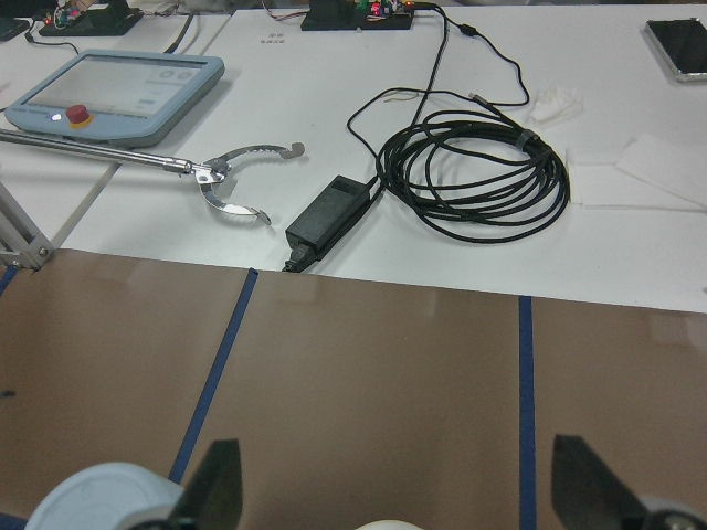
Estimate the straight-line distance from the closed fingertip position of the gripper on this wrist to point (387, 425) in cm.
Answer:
21.6

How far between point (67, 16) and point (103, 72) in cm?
31.3

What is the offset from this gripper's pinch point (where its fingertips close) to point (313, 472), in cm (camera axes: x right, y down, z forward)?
(-4.1, 8.5, 19.4)

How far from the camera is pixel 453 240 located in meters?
0.573

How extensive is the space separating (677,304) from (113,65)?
0.884 meters

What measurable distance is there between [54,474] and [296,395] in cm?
18.3

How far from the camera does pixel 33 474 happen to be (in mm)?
374

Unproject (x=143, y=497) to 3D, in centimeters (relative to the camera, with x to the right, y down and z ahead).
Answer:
(-8.2, 9.0, 19.7)

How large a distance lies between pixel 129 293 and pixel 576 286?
0.431 metres

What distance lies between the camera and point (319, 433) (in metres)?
0.370

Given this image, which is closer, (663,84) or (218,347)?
(218,347)

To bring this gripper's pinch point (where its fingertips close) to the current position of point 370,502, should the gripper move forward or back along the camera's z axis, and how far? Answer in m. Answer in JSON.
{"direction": "forward", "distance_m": 0.177}

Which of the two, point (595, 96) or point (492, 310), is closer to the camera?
point (492, 310)

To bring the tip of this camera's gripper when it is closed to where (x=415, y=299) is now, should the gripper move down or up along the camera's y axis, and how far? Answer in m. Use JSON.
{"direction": "up", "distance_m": 0.028}

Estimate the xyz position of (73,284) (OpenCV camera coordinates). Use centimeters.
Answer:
(-26.8, 1.8, 48.6)

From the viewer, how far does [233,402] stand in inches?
15.48

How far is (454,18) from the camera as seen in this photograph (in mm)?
899

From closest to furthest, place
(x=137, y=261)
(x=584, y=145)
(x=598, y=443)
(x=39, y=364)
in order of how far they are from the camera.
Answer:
(x=598, y=443)
(x=39, y=364)
(x=137, y=261)
(x=584, y=145)

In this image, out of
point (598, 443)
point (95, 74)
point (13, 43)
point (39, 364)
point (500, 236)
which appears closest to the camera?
point (598, 443)

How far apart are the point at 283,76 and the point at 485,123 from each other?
1.149 feet

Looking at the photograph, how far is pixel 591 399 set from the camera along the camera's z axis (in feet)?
1.195

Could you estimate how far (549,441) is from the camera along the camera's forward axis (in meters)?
0.349

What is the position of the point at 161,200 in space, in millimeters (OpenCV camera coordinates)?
(-253, -84, 670)

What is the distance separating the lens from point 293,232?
0.565 meters

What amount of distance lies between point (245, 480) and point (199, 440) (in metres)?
0.049

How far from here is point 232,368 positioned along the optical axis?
1.353 ft

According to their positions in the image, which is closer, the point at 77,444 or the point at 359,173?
the point at 77,444
